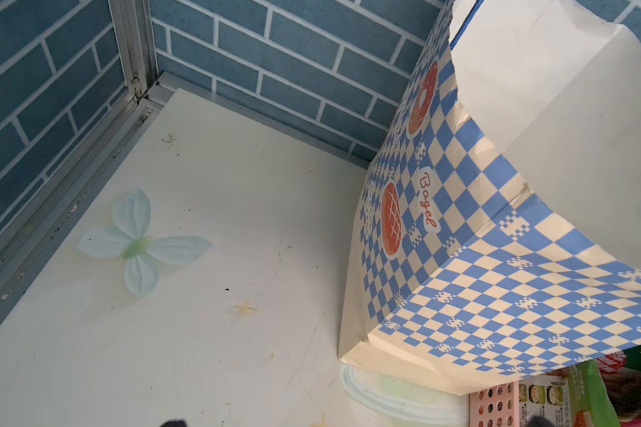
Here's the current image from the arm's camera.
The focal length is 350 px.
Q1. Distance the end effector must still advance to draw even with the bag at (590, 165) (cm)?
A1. 26.2

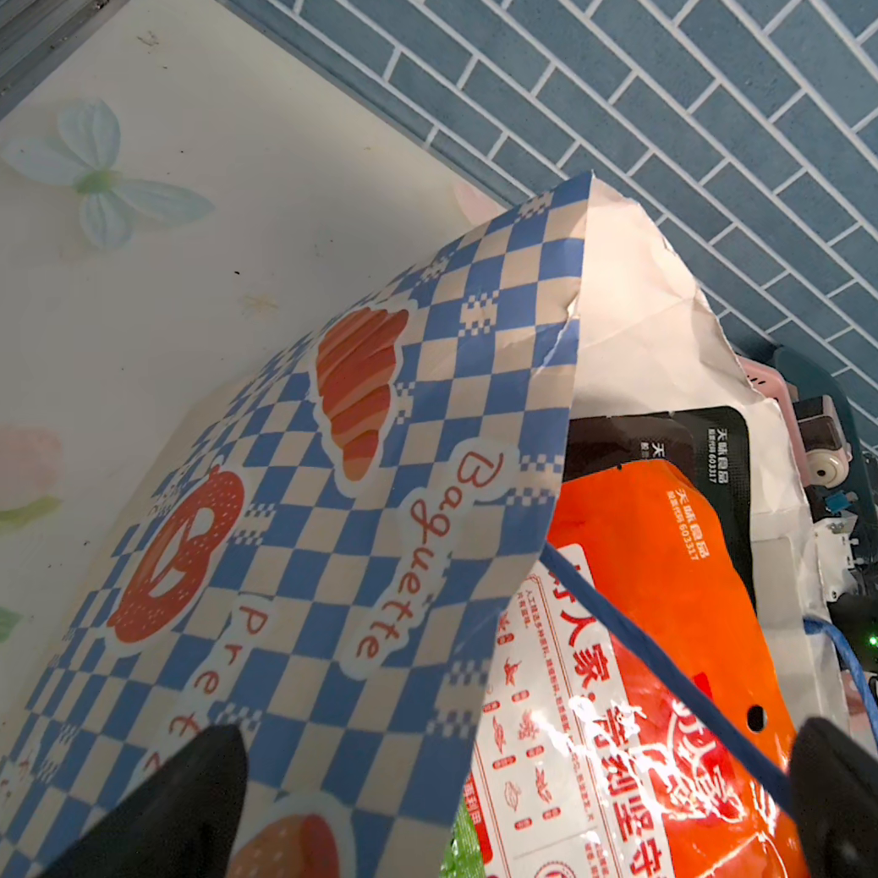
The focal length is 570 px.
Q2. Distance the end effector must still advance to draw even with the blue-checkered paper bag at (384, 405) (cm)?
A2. 10.1

